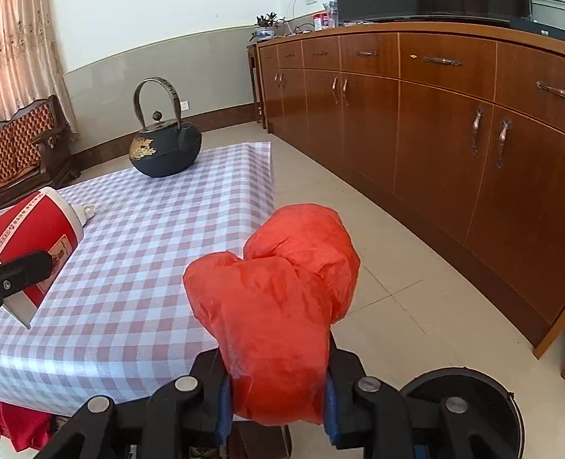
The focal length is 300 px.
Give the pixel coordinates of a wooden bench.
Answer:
[12, 155]

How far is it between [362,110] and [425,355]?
0.93 metres

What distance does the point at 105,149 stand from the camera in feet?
7.70

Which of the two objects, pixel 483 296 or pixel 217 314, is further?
pixel 483 296

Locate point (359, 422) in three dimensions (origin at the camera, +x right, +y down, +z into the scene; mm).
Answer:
(20, 50, 63)

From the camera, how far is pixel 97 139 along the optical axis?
2.28 m

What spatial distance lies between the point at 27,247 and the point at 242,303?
0.14m

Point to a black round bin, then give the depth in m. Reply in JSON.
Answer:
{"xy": [488, 405], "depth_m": 0.323}

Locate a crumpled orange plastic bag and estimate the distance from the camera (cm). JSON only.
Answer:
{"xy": [276, 304], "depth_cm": 9.6}

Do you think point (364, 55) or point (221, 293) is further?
point (364, 55)

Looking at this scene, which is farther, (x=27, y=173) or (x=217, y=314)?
(x=27, y=173)

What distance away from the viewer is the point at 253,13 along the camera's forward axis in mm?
2185

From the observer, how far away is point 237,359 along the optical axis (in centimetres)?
8.7

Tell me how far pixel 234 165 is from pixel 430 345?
0.64 metres

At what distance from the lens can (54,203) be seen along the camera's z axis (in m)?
0.15

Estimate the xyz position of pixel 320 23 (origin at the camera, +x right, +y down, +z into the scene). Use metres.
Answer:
(0.251, -1.345, 1.572)

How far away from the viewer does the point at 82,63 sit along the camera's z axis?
1870mm

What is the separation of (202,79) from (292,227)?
2.73m

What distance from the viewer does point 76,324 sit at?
23.1 centimetres

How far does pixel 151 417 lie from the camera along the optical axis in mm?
57
